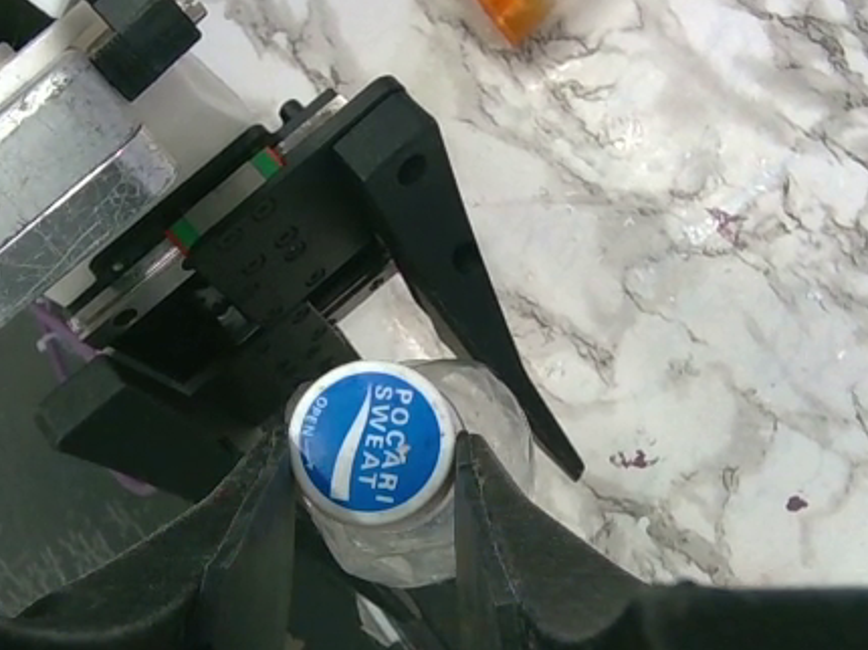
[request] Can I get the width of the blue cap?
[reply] 2.8 cm
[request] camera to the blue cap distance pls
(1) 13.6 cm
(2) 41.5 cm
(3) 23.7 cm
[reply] 1
